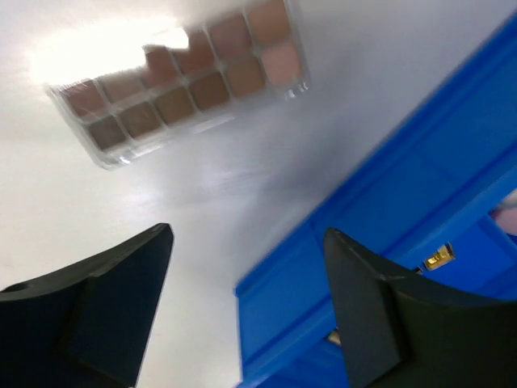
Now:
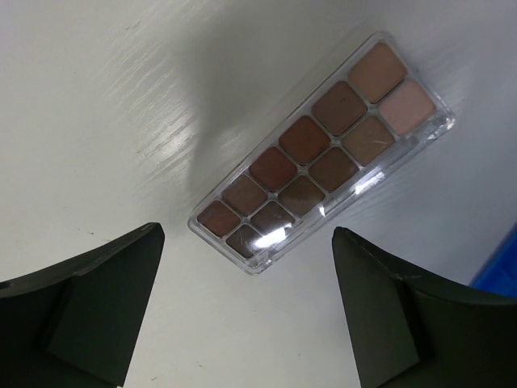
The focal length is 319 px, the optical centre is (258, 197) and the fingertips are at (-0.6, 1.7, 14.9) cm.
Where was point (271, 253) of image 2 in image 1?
[128, 153]
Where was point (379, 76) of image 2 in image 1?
[270, 27]
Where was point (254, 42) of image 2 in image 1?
out of view
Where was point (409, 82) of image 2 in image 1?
[289, 43]
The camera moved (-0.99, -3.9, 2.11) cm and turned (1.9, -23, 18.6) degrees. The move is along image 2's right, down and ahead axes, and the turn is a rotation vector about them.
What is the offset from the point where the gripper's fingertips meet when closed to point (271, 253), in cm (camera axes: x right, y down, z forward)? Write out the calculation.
In image 1: (128, 153)
Lens distortion: small
Without the rotation = (128, 153) rotated by (-1.9, 23, -18.6) degrees = (256, 187)
Parallax in y = 187 - 253 = -66 px
Pixels from centre = 187 - 197 = -10 px
Depth = (focal length · move down - pixels from centre · move ahead) / parallax = (319 · (-3.9) - (-10) · 2.11) / (-66) = (-1244.1 - (-21.1)) / (-66) = -1223 / (-66) = 18.5 cm
Right of the camera = (x - centre x) · depth / focal length = (271 - 258) · 18.5 / 319 = 0.8 cm
Down from the camera = (y - centre y) · depth / focal length = (253 - 197) · 18.5 / 319 = 3.2 cm
Offset = (right, down, depth) - fingertips = (0.8, 3.2, 18.5) - (-0.6, 1.7, 14.9) = (1.4, 1.5, 3.6) cm
Is that point where the fingertips would close? no
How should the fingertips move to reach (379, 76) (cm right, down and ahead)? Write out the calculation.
In image 1: (270, 27)
Lens distortion: small
Without the rotation = (270, 27) rotated by (-1.9, 23, -18.6) degrees = (345, 14)
Parallax in y = 14 - 76 = -62 px
Pixels from centre = 14 - 197 = -183 px
Depth = (focal length · move down - pixels from centre · move ahead) / parallax = (319 · (-3.9) - (-183) · 2.11) / (-62) = (-1244.1 - (-386.13)) / (-62) = -857.97 / (-62) = 13.8 cm
Right of the camera = (x - centre x) · depth / focal length = (379 - 258) · 13.8 / 319 = 5.2 cm
Down from the camera = (y - centre y) · depth / focal length = (76 - 197) · 13.8 / 319 = -5.2 cm
Offset = (right, down, depth) - fingertips = (5.2, -5.2, 13.8) - (-0.6, 1.7, 14.9) = (5.8, -6.9, -1.1) cm
Is that point where the fingertips would close? no
